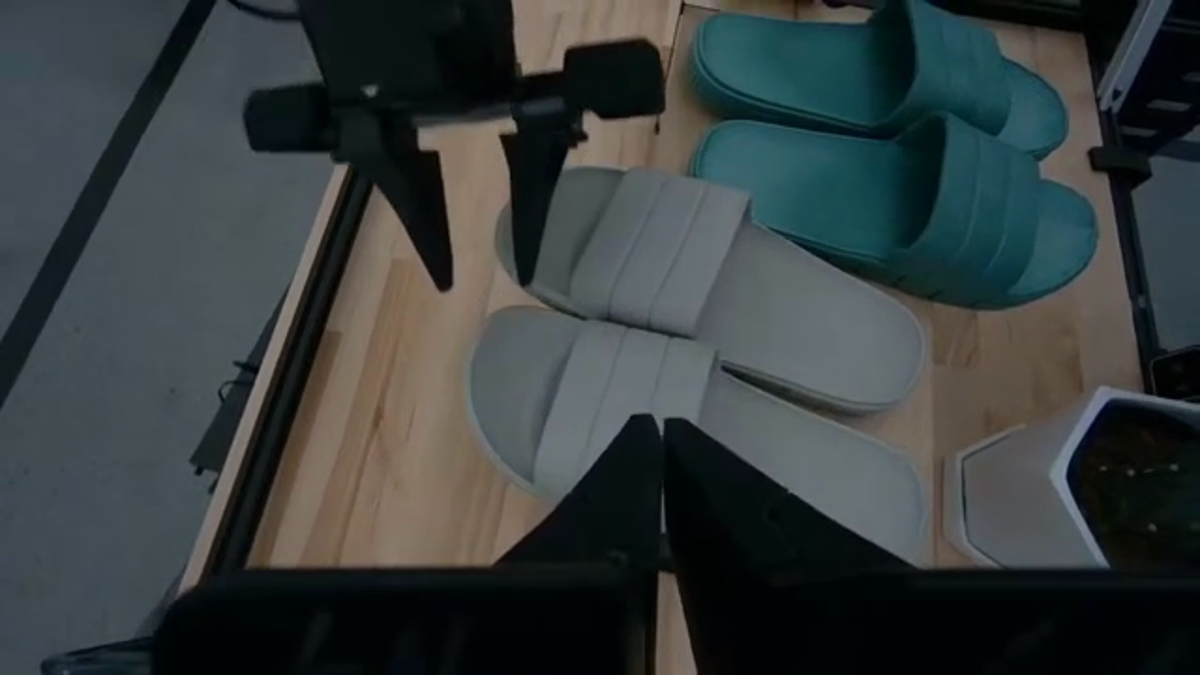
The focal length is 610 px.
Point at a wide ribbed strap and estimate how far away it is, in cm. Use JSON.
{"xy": [644, 278], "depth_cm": 32.0}
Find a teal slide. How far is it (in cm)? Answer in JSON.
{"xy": [844, 77], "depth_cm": 41.7}
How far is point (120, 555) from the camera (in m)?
1.215
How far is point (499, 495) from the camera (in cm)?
47.8
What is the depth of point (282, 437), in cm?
47.9
